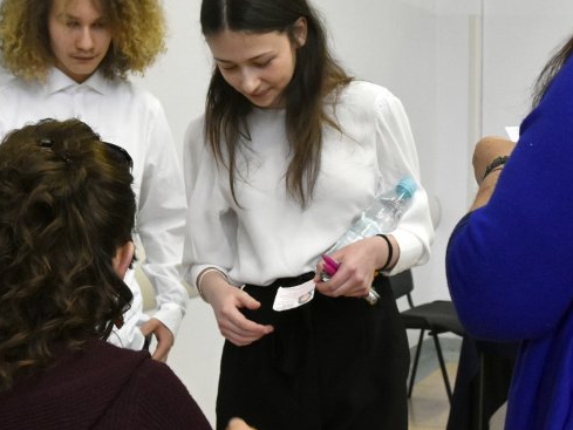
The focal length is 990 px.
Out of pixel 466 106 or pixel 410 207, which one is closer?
pixel 410 207

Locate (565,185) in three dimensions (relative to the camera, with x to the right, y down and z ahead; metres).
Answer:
(0.25, -0.03, 0.88)

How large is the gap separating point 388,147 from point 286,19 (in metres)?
0.34

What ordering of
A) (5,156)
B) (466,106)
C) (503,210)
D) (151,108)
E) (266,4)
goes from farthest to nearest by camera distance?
(466,106)
(151,108)
(266,4)
(5,156)
(503,210)

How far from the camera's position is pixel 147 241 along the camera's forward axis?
7.86 ft

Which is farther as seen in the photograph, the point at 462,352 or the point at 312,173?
the point at 462,352

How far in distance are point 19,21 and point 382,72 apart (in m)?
3.99

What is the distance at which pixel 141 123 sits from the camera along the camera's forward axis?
2370 millimetres

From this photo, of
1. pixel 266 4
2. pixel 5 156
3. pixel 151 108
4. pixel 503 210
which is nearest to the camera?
pixel 503 210

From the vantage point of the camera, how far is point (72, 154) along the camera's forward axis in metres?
1.13

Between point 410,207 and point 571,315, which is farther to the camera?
point 410,207

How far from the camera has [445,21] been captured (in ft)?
23.5

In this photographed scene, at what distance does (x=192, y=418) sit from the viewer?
1048mm

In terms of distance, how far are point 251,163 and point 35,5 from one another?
690 mm

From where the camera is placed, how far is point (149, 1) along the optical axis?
7.93 ft

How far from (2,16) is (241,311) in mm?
971

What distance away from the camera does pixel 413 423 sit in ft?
15.9

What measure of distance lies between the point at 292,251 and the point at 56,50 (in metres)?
0.79

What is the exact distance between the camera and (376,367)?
197cm

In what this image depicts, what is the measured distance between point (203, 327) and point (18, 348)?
3177 millimetres

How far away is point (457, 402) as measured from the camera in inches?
107

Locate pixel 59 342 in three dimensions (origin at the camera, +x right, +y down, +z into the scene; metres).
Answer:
(-0.24, 0.14, 1.08)

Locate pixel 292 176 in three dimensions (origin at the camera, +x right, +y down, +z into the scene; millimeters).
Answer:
(12, -77, 1973)
